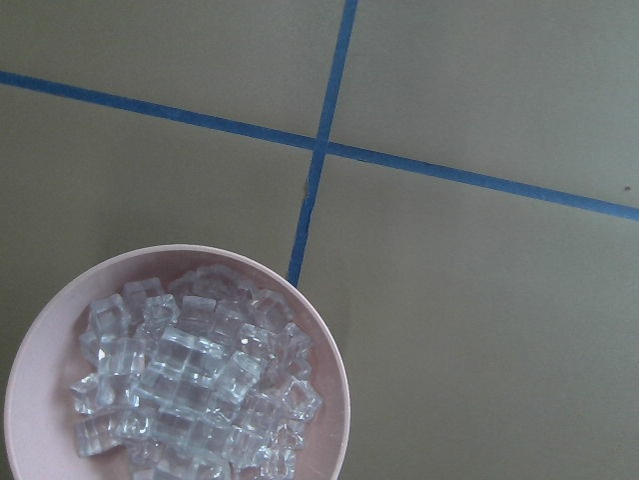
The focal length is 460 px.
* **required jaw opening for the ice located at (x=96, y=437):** 2.8 cm.
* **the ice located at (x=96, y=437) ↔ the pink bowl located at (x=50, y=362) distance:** 6.1 cm.
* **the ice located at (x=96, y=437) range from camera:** 31.1 cm.
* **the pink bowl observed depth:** 29.5 cm.
